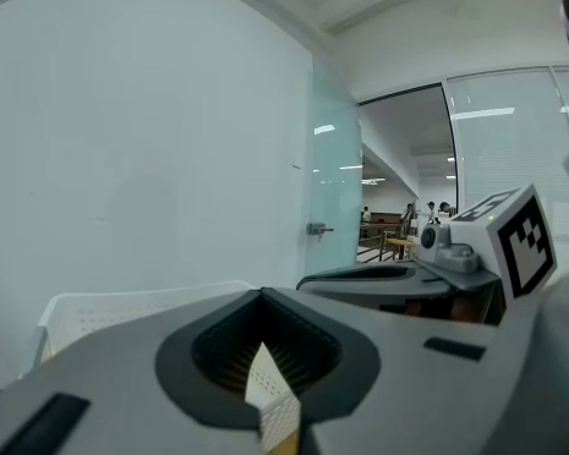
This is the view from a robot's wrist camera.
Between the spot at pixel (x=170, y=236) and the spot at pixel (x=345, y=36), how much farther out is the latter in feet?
about 3.2 ft

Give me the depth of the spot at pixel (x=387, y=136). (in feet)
about 10.7 ft

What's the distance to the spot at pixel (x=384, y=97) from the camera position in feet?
about 5.3 ft

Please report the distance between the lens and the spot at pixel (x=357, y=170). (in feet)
about 5.8 ft

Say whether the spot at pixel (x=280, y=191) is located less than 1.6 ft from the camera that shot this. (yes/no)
no

